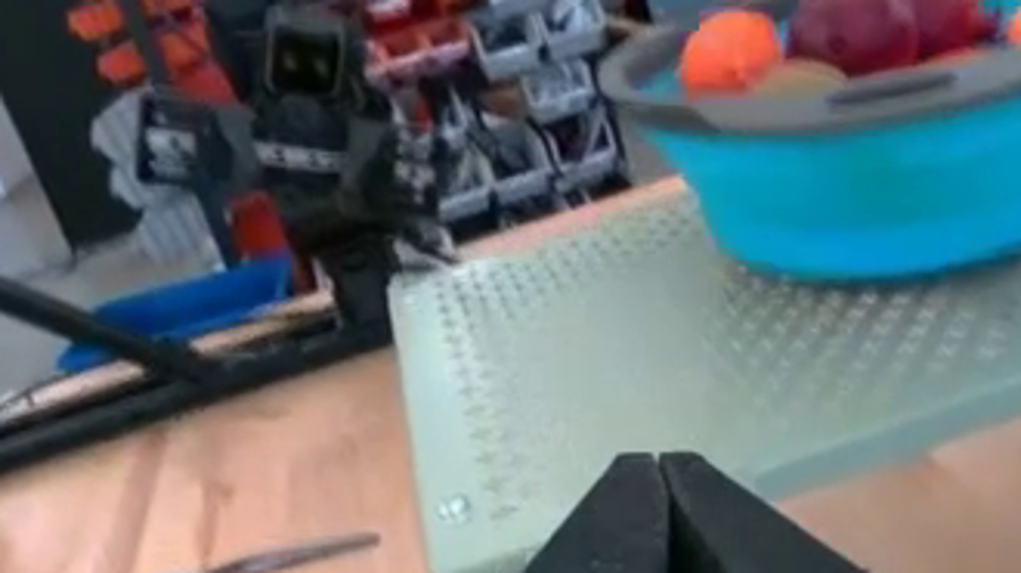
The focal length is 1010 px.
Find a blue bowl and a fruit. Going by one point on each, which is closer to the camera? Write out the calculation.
Blue bowl: at (911, 174), depth ≈ 28.6 cm
Fruit: at (855, 17), depth ≈ 34.2 cm
Comparison: 28.6 < 34.2
Closer to the camera: blue bowl
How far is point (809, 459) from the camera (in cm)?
26.2
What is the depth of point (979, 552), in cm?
42.9
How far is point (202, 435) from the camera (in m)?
0.737
